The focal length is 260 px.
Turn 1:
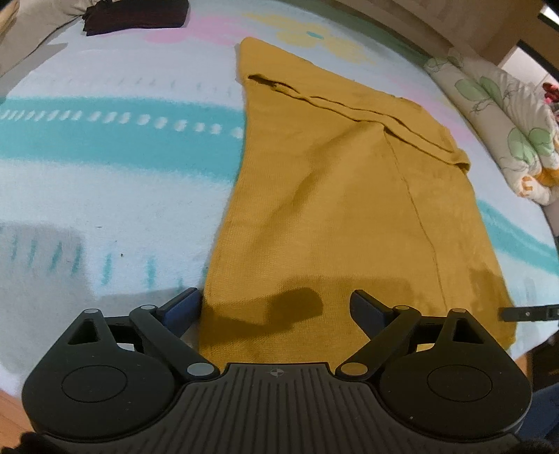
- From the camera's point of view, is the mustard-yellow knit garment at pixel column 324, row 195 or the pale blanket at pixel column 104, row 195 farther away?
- the mustard-yellow knit garment
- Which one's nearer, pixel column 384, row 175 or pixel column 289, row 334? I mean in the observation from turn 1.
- pixel column 289, row 334
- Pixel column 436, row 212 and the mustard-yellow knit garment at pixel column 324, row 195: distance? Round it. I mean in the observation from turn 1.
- 16 cm
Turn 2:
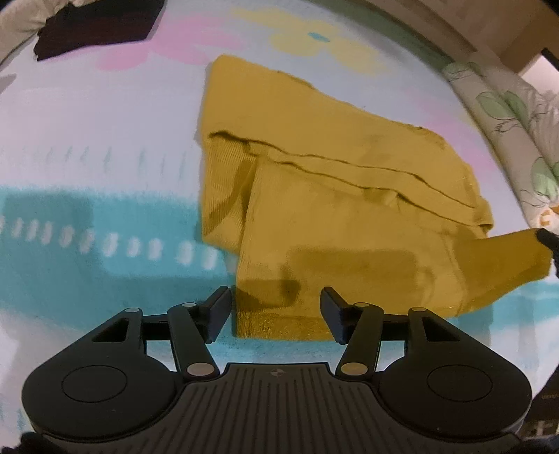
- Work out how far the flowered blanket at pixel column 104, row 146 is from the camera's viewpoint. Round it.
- 18 cm
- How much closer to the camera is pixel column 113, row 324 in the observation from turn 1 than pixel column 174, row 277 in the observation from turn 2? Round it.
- 8 cm
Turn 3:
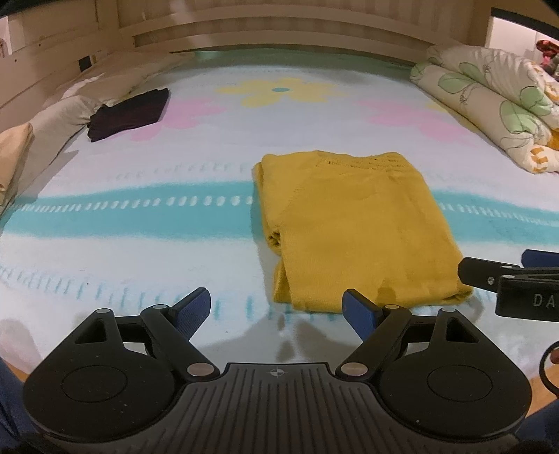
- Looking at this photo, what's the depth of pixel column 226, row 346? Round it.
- 19 cm
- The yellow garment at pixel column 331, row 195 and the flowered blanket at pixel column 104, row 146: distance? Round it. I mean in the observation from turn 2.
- 19 cm
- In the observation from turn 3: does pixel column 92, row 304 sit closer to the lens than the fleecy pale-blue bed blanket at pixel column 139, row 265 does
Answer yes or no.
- yes
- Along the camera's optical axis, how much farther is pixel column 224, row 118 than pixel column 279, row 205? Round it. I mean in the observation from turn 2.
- 3 cm
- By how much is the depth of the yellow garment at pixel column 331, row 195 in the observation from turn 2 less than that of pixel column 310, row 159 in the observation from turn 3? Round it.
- 14 cm
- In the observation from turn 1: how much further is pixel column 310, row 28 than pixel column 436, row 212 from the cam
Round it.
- 25 cm
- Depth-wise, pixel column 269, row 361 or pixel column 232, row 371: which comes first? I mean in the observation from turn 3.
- pixel column 232, row 371
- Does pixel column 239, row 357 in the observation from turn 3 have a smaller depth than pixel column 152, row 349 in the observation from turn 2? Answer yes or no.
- no
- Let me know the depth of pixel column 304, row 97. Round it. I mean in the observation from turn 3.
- 59 cm
